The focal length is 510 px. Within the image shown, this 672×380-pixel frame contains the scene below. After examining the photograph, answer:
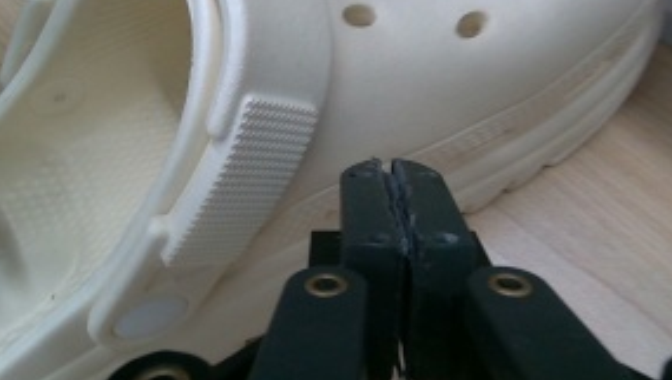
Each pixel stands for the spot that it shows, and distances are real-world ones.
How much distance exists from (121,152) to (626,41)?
0.506 feet

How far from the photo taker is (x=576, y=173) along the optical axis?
0.521 ft

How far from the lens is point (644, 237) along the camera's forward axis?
14.6 cm

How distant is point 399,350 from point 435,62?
6.7 centimetres

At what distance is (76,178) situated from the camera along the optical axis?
0.543 feet

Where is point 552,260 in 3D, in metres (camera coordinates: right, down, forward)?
(0.064, 0.021, 0.149)

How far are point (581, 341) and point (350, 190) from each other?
1.88 inches

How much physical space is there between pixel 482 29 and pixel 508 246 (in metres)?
0.067

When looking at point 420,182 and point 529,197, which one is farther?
point 529,197

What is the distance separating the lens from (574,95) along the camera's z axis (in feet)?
0.465

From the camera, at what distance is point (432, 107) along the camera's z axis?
0.121 metres

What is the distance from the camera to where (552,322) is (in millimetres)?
63

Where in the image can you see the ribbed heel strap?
[241, 171]

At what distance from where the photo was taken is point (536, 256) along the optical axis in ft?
0.495

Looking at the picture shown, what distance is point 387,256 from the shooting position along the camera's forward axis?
78mm

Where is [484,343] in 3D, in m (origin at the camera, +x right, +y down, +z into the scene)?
(0.019, 0.019, 0.065)

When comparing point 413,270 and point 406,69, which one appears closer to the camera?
point 413,270

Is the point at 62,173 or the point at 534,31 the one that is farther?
the point at 62,173
